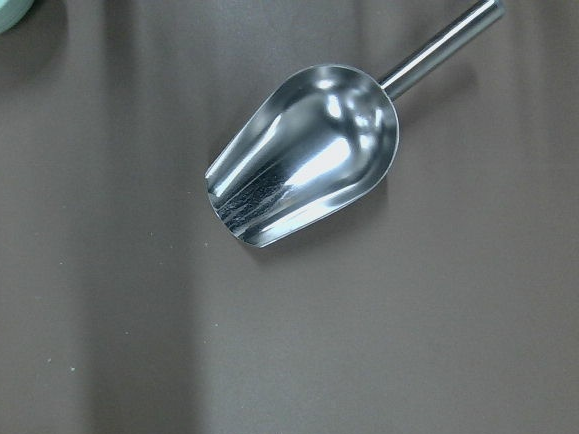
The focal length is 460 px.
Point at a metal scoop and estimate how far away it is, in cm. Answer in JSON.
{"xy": [303, 156], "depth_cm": 33.9}
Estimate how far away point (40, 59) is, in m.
0.361
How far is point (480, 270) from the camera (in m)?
0.354
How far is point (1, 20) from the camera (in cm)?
33.1
